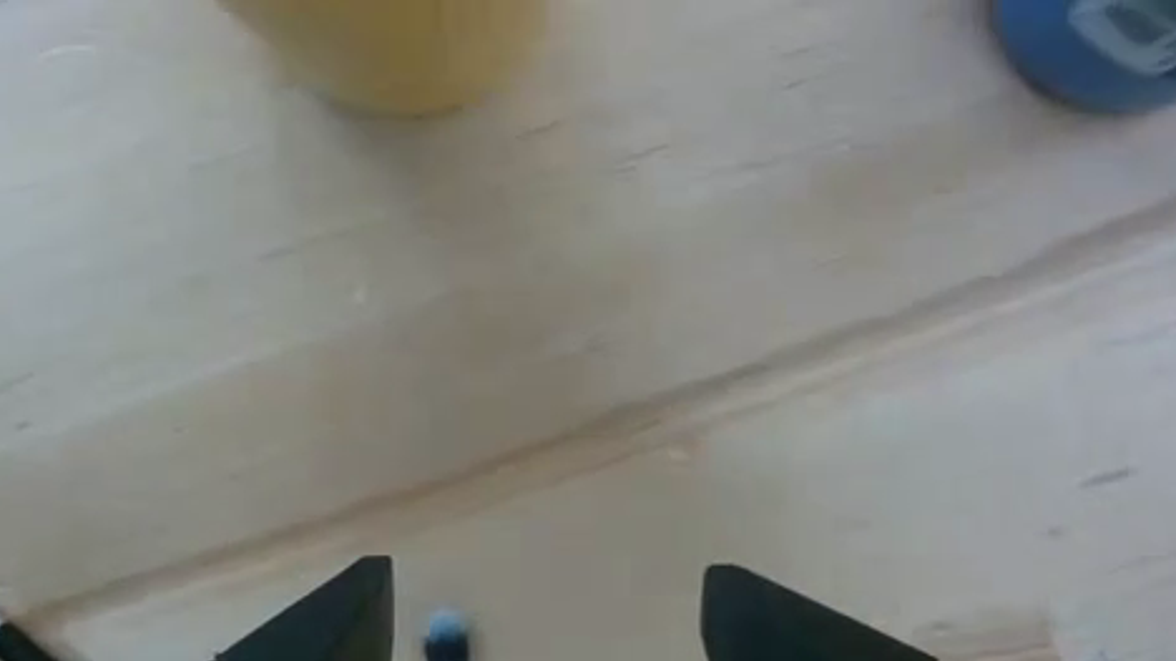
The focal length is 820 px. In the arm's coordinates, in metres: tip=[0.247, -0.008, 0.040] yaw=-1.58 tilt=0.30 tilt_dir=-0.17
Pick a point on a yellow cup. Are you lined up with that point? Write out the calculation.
Yellow cup: pixel (373, 64)
Going straight down, the gripper lands at: (522, 545)
Offset right in the picture ≈ -0.026 m
Offset up in the picture ≈ 0.081 m
Picture right, in the arm's axes = (cos(yaw), sin(yaw)) = (cos(-1.58), sin(-1.58)) = (-0.009, -1.000)
Picture up, in the arm's axes = (-sin(yaw), cos(yaw)) = (1.000, -0.009)
Move = offset right × picture right + offset up × picture up = -0.026 × (-0.009, -1.000) + 0.081 × (1.000, -0.009) = (0.081, 0.025) m
New position = tip + move = (0.247, -0.008) + (0.081, 0.025) = (0.328, 0.017) m
Distance to move = √(0.081² + 0.025²) = 0.085 m
Lined up (within 0.02 m)? 0.085 ≥ 0.02, so no
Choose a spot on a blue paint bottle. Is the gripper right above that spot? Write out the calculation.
Blue paint bottle: pixel (1119, 51)
Going straight down, the gripper lands at: (522, 545)
Offset right in the picture ≈ 0.086 m
Offset up in the picture ≈ 0.079 m
Picture right, in the arm's axes = (cos(yaw), sin(yaw)) = (cos(-1.58), sin(-1.58)) = (-0.009, -1.000)
Picture up, in the arm's axes = (-sin(yaw), cos(yaw)) = (1.000, -0.009)
Move = offset right × picture right + offset up × picture up = 0.086 × (-0.009, -1.000) + 0.079 × (1.000, -0.009) = (0.078, -0.087) m
New position = tip + move = (0.247, -0.008) + (0.078, -0.087) = (0.325, -0.095) m
Distance to move = √(0.078² + (-0.087)²) = 0.117 m
Lined up (within 0.02 m)? 0.117 ≥ 0.02, so no
